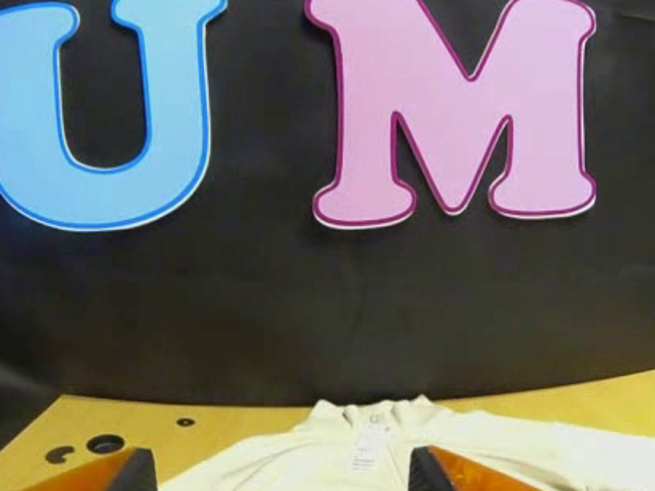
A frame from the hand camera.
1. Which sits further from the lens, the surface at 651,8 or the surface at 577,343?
the surface at 577,343
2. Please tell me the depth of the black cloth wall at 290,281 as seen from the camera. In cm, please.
roughly 61.8 cm
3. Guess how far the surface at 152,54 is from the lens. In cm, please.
roughly 51.1 cm
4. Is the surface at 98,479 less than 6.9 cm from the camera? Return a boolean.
false
